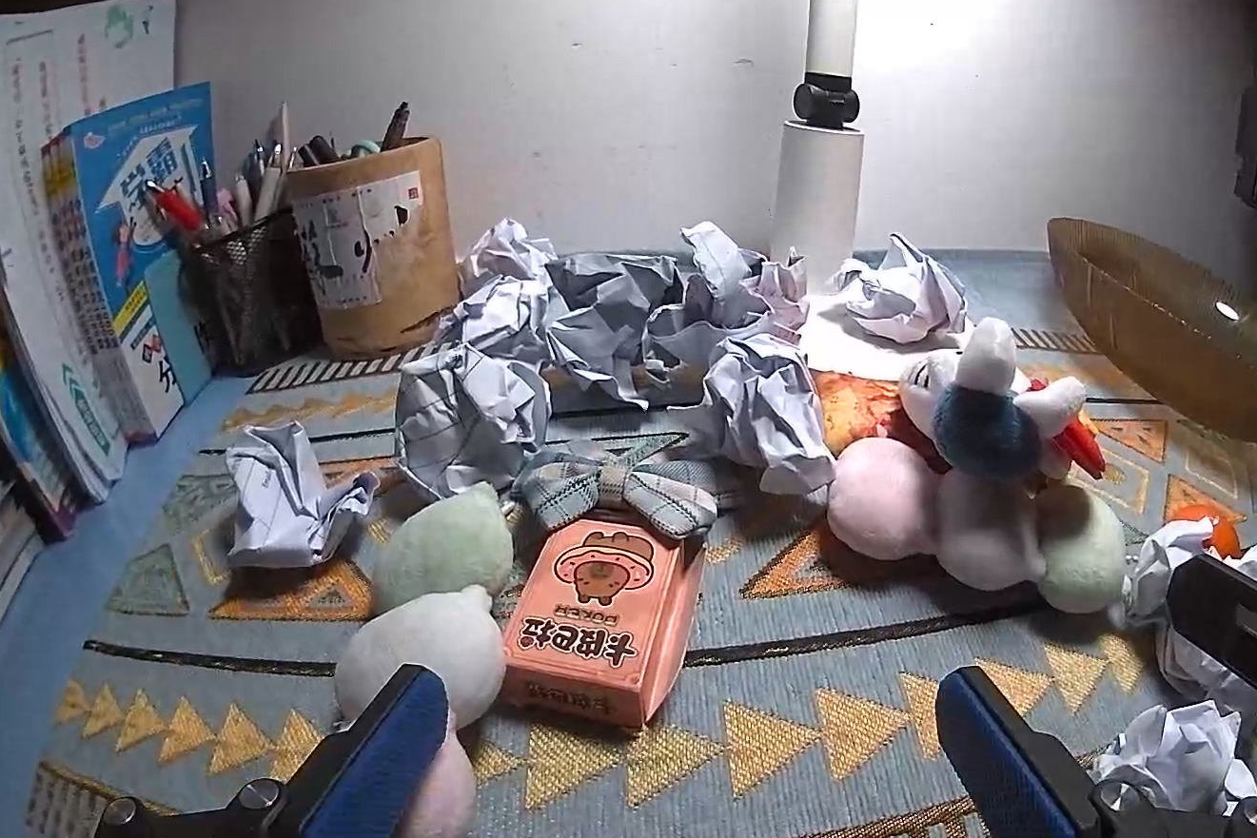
### If a photographer sorted just the plaid bow and the pastel dumpling plush into near and far layers, would the plaid bow go in the background or the foreground?
the background

### Which edge of the photo, left or right, is the pen holder near (x=376, y=247) farther from?
right

### Which of the plaid bow or the pastel dumpling plush would come nearer the other if slid leftward in the camera's view?
the plaid bow

### If you cut the photo in half but wanted to keep the pen holder near (x=376, y=247), which half would you throw away, right or left?
right

### If this photo were printed on thin paper and held up to a light, would the plaid bow look to the left or right of the pastel dumpling plush when seen from the front?
right

### Should the photographer's focus distance for the plaid bow be set nearer or farther compared with that for the pastel dumpling plush?
farther

